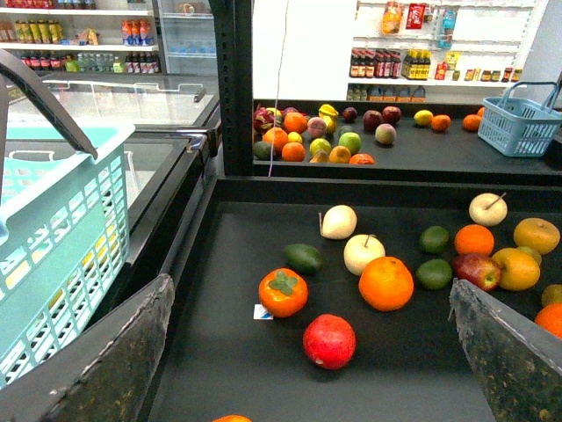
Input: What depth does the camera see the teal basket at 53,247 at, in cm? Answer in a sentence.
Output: From the lens, the teal basket at 53,247 is about 31.2 cm away.
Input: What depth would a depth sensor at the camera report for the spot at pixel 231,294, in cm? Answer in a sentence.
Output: The distance from the camera to the spot at pixel 231,294 is 69.1 cm.
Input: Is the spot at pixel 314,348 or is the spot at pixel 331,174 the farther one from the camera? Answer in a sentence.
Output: Looking at the spot at pixel 314,348 and the spot at pixel 331,174, the one further back is the spot at pixel 331,174.
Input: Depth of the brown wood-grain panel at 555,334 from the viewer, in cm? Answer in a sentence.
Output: I can't answer that: there isn't a brown wood-grain panel in the photo.
